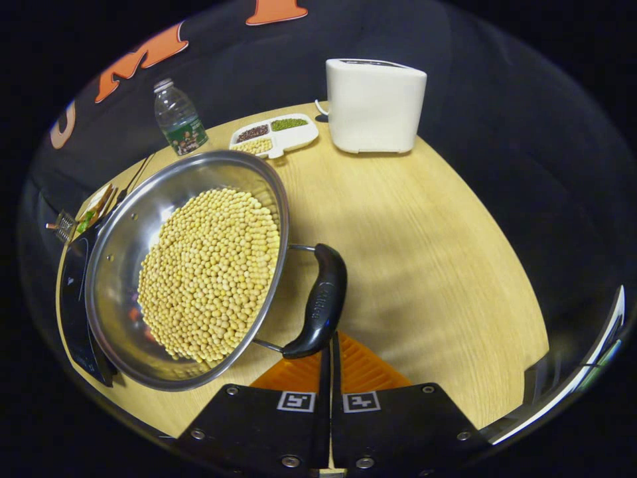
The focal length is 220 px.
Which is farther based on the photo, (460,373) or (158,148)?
(158,148)

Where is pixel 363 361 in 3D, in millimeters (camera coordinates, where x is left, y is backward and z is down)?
(-23, -94, 71)

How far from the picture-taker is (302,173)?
0.272 meters

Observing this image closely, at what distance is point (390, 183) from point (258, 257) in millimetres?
177

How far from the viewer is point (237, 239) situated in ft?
0.700

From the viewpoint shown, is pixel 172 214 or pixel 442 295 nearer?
pixel 442 295

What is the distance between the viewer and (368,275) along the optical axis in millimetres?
183

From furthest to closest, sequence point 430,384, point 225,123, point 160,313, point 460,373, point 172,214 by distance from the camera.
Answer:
point 225,123, point 172,214, point 160,313, point 460,373, point 430,384

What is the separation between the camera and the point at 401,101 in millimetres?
197

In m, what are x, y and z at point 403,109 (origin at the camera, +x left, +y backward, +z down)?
(-0.098, -0.206, -0.180)

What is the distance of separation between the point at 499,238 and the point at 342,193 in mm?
194

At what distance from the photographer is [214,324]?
0.165 meters

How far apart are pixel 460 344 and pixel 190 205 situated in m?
0.349

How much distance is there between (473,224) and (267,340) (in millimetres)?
250

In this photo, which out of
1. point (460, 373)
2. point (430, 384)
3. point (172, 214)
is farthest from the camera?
point (172, 214)

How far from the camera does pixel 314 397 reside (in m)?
0.060

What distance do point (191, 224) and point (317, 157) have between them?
195 millimetres

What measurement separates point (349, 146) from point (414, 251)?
175 mm

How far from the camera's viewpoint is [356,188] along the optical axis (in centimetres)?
24.6

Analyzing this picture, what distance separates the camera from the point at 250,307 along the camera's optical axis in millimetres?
171

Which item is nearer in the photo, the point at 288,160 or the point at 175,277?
the point at 175,277

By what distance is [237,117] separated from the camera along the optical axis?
1.809 ft

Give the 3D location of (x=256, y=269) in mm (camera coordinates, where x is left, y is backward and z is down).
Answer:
(56, -191, 30)
